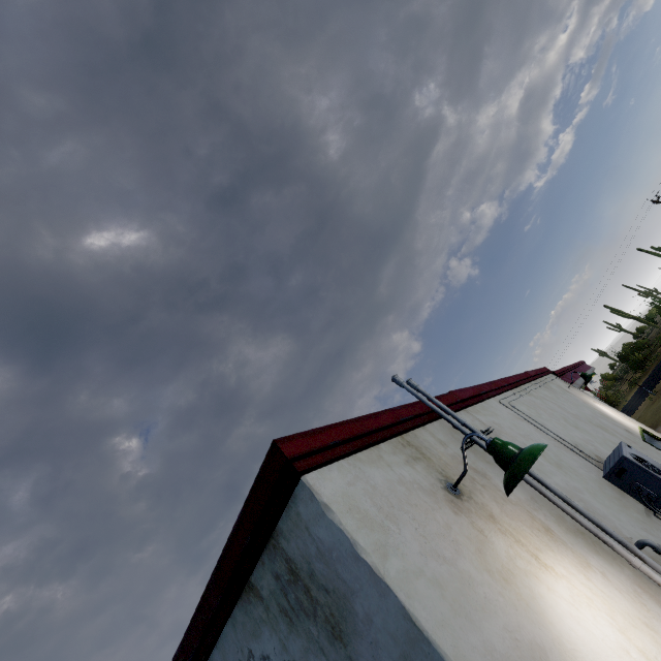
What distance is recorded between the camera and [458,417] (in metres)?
3.65

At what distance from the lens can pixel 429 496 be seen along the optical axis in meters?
2.40

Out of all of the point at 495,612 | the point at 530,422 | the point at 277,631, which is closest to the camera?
the point at 495,612

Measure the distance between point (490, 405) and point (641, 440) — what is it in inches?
198

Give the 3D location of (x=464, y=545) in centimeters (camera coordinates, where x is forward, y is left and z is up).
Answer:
(210, -85, -137)

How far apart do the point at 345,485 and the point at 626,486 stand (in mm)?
3919

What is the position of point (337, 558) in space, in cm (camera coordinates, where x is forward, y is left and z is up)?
(185, -4, -128)

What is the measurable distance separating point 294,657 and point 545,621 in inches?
58.4

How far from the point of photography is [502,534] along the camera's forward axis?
7.74 feet

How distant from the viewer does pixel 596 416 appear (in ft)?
24.2

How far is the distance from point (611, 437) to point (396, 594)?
22.5 ft

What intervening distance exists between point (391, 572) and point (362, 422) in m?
1.16

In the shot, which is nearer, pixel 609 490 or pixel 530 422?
pixel 609 490

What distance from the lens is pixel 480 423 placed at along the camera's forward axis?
4.09 meters

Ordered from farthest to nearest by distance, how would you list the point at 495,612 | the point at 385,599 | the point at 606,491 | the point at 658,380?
the point at 658,380 → the point at 606,491 → the point at 495,612 → the point at 385,599

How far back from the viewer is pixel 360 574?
1748mm

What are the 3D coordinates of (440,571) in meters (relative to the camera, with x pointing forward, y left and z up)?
(1.85, -0.61, -1.35)

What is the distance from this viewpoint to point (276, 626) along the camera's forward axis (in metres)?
2.15

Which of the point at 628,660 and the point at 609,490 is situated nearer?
the point at 628,660

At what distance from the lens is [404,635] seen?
158 cm

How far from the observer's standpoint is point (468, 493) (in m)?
2.64

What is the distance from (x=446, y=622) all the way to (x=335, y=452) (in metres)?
1.05

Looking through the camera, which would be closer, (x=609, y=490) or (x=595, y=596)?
(x=595, y=596)
